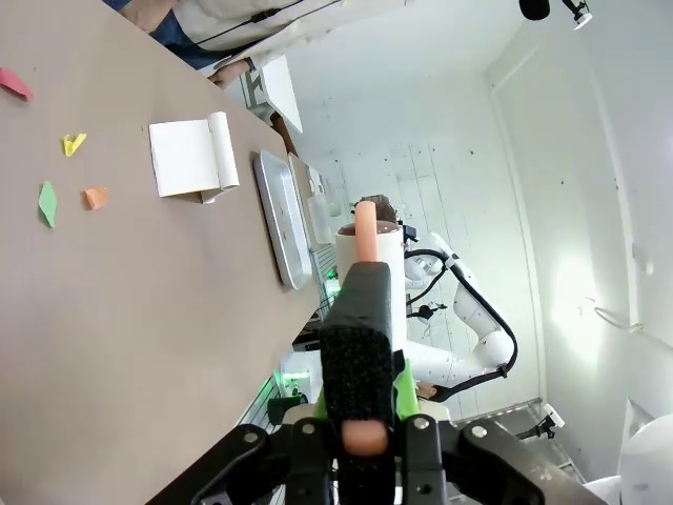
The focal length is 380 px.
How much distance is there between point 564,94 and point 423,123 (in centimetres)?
171.4

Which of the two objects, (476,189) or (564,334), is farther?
(476,189)

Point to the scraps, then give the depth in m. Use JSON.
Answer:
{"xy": [96, 197], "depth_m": 0.325}

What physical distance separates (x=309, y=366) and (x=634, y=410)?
94.05 inches

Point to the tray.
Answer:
(282, 216)

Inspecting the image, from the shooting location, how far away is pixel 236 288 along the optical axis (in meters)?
0.640

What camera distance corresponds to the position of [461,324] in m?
3.894

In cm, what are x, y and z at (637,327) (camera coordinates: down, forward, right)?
(44.0, 187.1, 191.1)

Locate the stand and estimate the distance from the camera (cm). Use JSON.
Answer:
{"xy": [195, 156], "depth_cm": 47.8}

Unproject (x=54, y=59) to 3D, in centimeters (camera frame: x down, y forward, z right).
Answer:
(-19.7, 26.7, -28.0)

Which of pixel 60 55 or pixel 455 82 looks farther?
pixel 455 82

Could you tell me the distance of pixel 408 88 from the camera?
3.771 m

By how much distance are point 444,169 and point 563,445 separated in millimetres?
3225

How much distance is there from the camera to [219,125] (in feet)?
1.595

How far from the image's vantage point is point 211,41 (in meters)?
0.711

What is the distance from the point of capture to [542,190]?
3111 millimetres

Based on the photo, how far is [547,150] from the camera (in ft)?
9.177

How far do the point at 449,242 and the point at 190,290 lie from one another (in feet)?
11.944

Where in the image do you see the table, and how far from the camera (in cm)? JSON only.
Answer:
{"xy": [126, 347], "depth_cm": 33.4}

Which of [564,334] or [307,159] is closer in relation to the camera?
[564,334]

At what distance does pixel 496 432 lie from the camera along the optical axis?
0.089 meters
